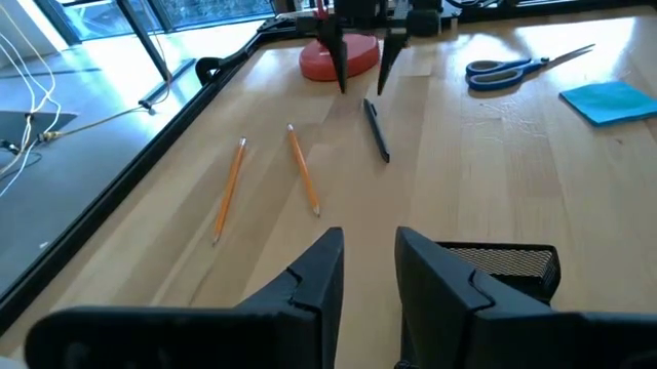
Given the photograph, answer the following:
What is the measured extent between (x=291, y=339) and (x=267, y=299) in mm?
25

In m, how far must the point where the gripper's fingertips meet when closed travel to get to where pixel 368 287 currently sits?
0.204

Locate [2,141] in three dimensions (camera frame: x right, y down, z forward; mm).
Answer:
(-2735, -387, 2740)

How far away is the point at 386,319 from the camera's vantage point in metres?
0.276

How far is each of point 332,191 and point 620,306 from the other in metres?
0.275

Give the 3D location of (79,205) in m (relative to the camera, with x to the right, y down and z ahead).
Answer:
(-1.538, 0.105, 2.009)

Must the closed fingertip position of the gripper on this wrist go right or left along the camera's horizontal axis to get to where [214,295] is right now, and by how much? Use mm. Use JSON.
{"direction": "left", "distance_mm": 125}

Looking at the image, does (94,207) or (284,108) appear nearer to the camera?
(94,207)

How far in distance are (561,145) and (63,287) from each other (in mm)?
583

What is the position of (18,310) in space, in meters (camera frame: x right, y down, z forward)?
(-0.337, 0.131, 0.355)

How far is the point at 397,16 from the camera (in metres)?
0.411

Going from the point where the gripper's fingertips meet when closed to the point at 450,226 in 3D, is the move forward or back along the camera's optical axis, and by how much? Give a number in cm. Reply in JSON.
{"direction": "forward", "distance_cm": 21.8}

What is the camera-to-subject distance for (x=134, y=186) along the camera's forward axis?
1.575 feet

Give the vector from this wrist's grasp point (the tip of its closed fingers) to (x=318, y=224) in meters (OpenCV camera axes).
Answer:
(-0.024, 0.021, 0.252)

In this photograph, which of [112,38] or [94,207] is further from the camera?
[112,38]

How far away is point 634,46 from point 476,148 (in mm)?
316

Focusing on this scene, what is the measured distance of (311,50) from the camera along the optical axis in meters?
0.624

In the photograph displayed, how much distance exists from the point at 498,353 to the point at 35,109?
4420 millimetres

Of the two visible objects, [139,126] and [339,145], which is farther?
[139,126]

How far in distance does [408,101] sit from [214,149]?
302mm

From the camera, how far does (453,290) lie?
0.219 ft

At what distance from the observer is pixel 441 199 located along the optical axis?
13.86 inches

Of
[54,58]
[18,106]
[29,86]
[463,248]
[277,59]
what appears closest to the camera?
[463,248]

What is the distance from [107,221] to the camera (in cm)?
43.6

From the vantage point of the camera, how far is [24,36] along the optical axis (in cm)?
400.2

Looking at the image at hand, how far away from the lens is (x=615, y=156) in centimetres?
34.4

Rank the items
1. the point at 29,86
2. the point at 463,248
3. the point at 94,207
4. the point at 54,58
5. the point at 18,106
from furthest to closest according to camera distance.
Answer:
the point at 54,58, the point at 29,86, the point at 18,106, the point at 94,207, the point at 463,248
